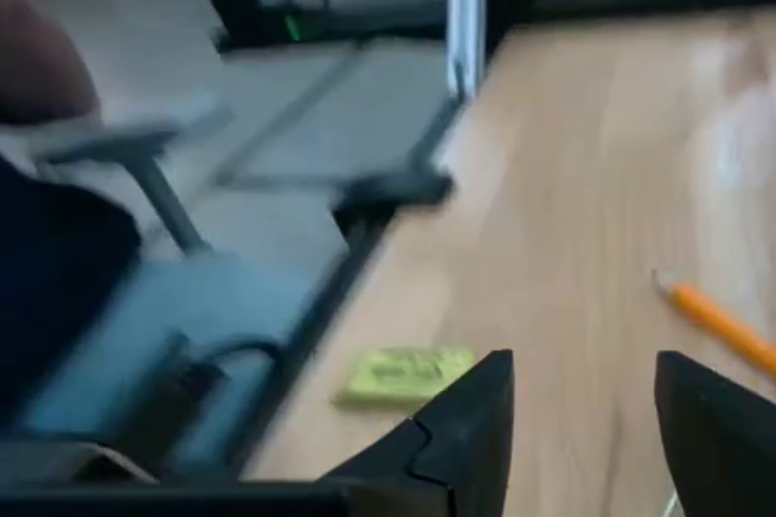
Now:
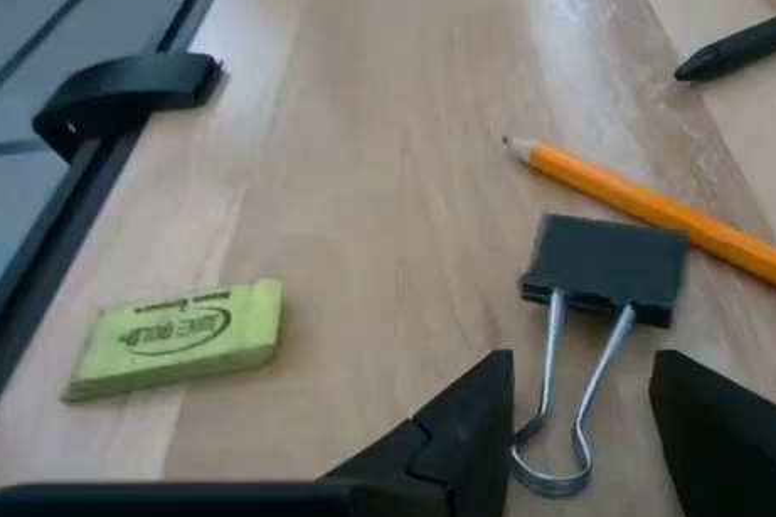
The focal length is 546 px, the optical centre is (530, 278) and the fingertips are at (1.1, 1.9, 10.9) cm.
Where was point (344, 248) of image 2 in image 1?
[519, 339]
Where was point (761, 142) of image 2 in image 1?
out of view
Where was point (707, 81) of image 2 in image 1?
out of view
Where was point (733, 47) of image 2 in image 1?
out of view
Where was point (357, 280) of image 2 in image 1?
[525, 366]
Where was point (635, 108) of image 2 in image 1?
[767, 264]
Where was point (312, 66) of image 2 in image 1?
[518, 190]
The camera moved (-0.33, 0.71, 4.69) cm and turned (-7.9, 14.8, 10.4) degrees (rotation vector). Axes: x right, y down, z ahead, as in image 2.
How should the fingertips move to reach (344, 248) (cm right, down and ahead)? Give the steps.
In image 1: (519, 339)
Lens distortion: small
Without the rotation = (519, 339) rotated by (7.9, -14.8, -10.4) degrees = (380, 278)
Disparity in x = 380 - 344 = 36 px
Pixels from centre = 380 - 530 = -150 px
Depth = (focal length × move right - pixels from centre × move ahead) / disparity = (546 × (-0.33) - (-150) × 4.69) / 36 = (-180.18 - (-703.5)) / 36 = 523.32 / 36 = 14.5 cm
Right of the camera = (x - centre x) × depth / focal length = (344 - 530) × 14.5 / 546 = -4.9 cm
Down from the camera = (y - centre y) × depth / focal length = (248 - 278) × 14.5 / 546 = -0.8 cm
From the fingertips = (right, down, depth) - fingertips = (-4.9, -0.8, 14.5) - (1.1, 1.9, 10.9) = (-6.0, -2.7, 3.6) cm
Between the fingers? no
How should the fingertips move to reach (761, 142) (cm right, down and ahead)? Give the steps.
In image 1: out of view, so can't triangulate
Estimated depth ≈ 15.3 cm
Right of the camera = (x - centre x) × depth / focal length = (761 - 530) × 15.3 / 546 = 6.5 cm
Down from the camera = (y - centre y) × depth / focal length = (142 - 278) × 15.3 / 546 = -3.8 cm
From the fingertips = (right, down, depth) - fingertips = (6.5, -3.8, 15.3) - (1.1, 1.9, 10.9) = (5.4, -5.7, 4.4) cm
Between the fingers? no
